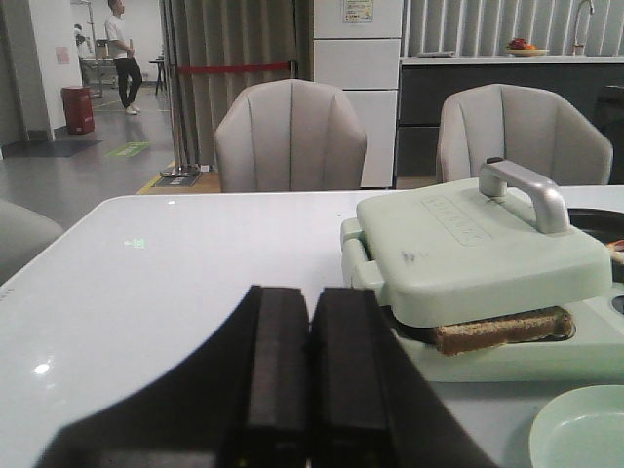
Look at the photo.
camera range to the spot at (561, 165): 1.36 metres
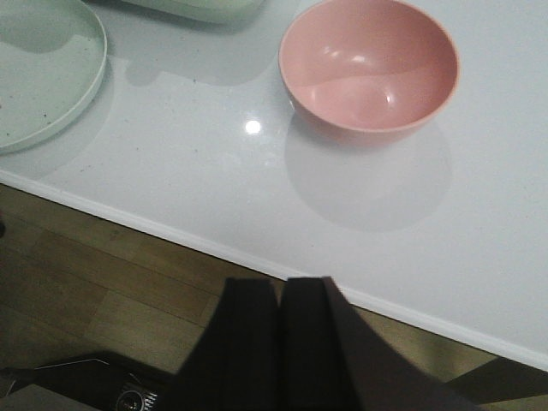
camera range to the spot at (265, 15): 0.42 metres
